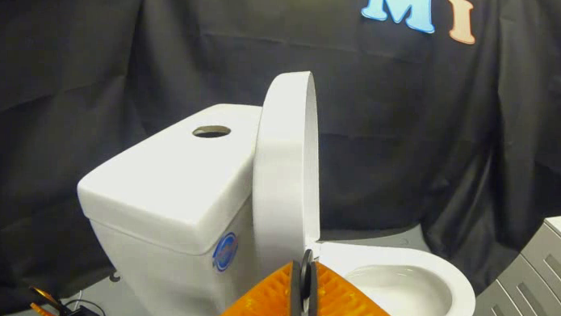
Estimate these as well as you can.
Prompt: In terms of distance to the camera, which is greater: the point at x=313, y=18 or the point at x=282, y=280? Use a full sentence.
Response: Ranking the point at x=313, y=18 and the point at x=282, y=280 by depth, the farther comes out as the point at x=313, y=18.

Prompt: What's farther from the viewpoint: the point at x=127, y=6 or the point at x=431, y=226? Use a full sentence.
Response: Comparing how far the point at x=127, y=6 and the point at x=431, y=226 are from the camera, the farther is the point at x=431, y=226.

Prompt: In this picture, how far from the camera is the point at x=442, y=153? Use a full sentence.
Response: Along the camera's viewing axis, the point at x=442, y=153 is 1081 mm out.

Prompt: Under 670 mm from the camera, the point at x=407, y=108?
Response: no

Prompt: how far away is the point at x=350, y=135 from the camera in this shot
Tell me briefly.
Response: The depth of the point at x=350, y=135 is 1009 mm.

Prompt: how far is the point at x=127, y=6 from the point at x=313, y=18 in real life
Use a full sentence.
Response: The vector from the point at x=313, y=18 to the point at x=127, y=6 has a length of 715 mm.

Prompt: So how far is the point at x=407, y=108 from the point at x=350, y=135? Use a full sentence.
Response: The Euclidean distance from the point at x=407, y=108 to the point at x=350, y=135 measures 281 mm.

